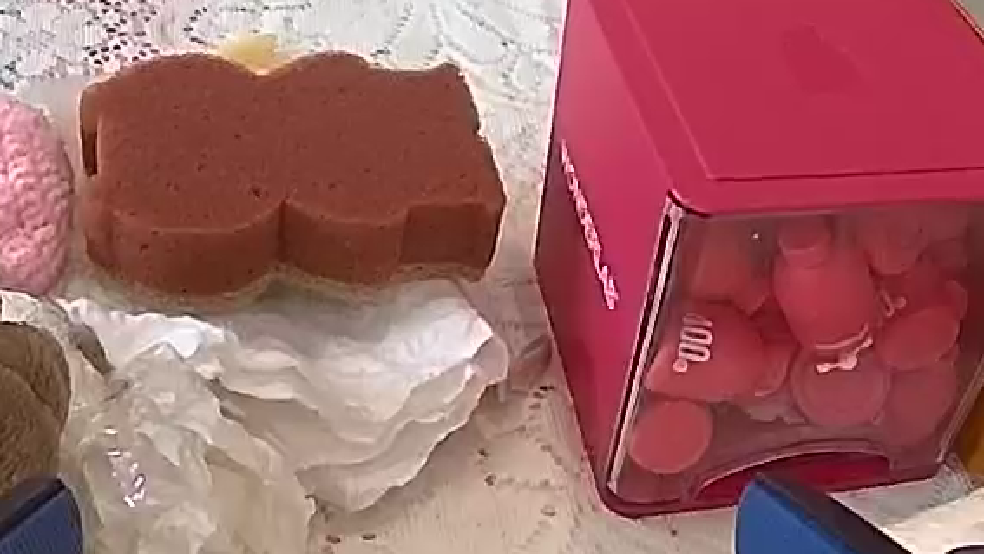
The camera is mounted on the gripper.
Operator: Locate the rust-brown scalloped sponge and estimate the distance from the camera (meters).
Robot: 290,167, 0.346 meters
